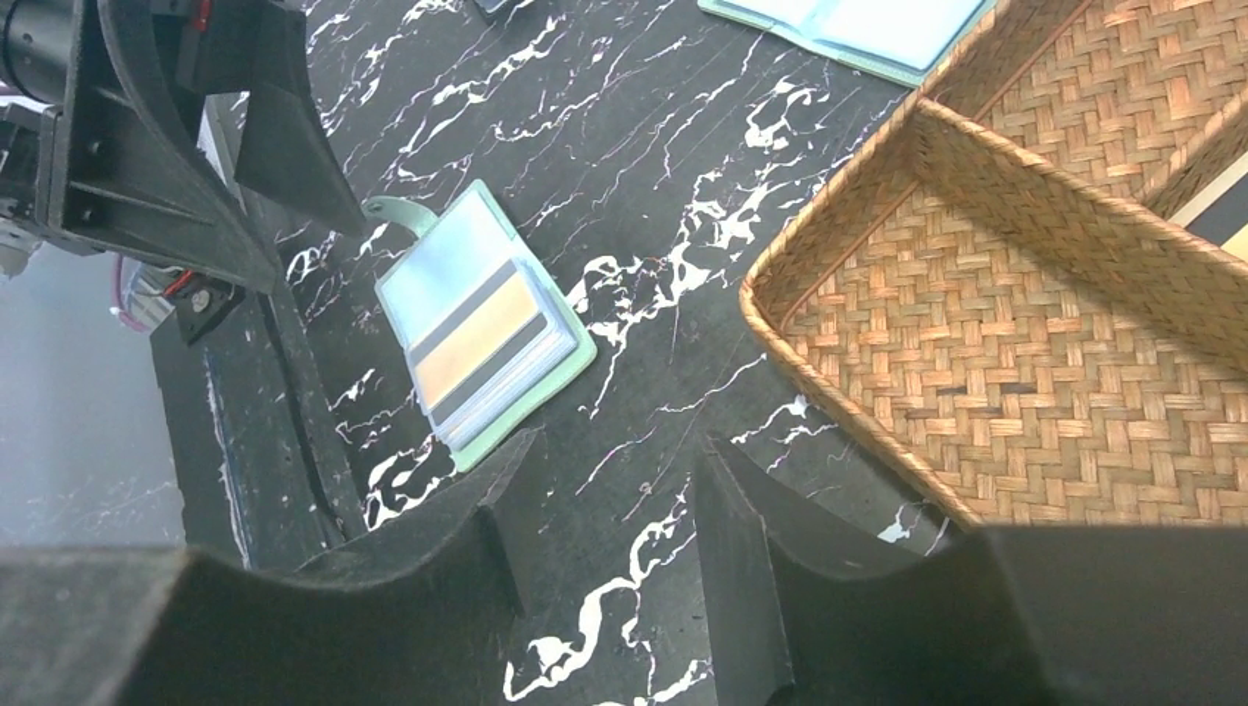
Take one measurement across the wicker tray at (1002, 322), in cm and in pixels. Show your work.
Physical span ≈ 10.8 cm
Opposite edges: (943, 505), (1100, 192)
Span in pixels = √((1100 − 943)² + (505 − 192)²) = 350 px
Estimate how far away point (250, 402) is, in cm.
47.0
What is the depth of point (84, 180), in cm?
24.8
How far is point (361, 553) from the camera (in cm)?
7.7
